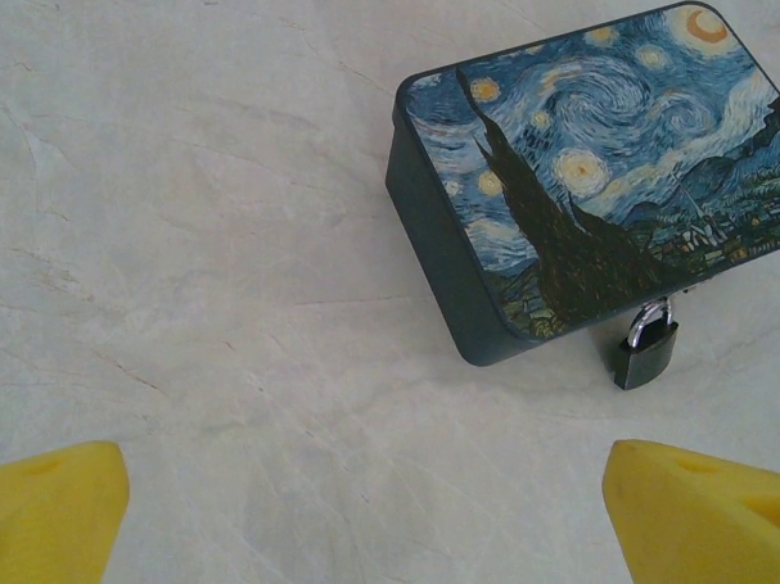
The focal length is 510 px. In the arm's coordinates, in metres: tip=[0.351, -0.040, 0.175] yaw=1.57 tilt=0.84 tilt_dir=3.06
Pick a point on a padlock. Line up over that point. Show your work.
Padlock: at (647, 349)
Going straight down, the gripper lands at: (336, 475)
Offset right in the picture ≈ 0.144 m
Offset up in the picture ≈ 0.053 m
Picture right, in the arm's axes = (cos(yaw), sin(yaw)) = (cos(1.57), sin(1.57)) = (0.001, 1.000)
Picture up, in the arm's axes = (-sin(yaw), cos(yaw)) = (-1.000, 0.001)
Move = offset right · picture right + offset up · picture up = 0.144 · (0.001, 1.000) + 0.053 · (-1.000, 0.001) = (-0.053, 0.144) m
Goal = tip + move = (0.351, -0.040) + (-0.053, 0.144) = (0.298, 0.104) m
Distance to move = √((-0.053)² + 0.144²) = 0.153 m
Already lined up (within 0.02 m)? 0.153 ≥ 0.02, so no
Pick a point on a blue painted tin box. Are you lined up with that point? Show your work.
Blue painted tin box: at (581, 173)
Going straight down, the gripper lands at: (336, 475)
Offset right in the picture ≈ 0.099 m
Offset up in the picture ≈ 0.116 m
Picture right, in the arm's axes = (cos(yaw), sin(yaw)) = (cos(1.57), sin(1.57)) = (0.001, 1.000)
Picture up, in the arm's axes = (-sin(yaw), cos(yaw)) = (-1.000, 0.001)
Move = offset right · picture right + offset up · picture up = 0.099 · (0.001, 1.000) + 0.116 · (-1.000, 0.001) = (-0.116, 0.099) m
Goal = tip + move = (0.351, -0.040) + (-0.116, 0.099) = (0.235, 0.059) m
Distance to move = √((-0.116)² + 0.099²) = 0.153 m
Lined up (within 0.02 m)? 0.153 ≥ 0.02, so no
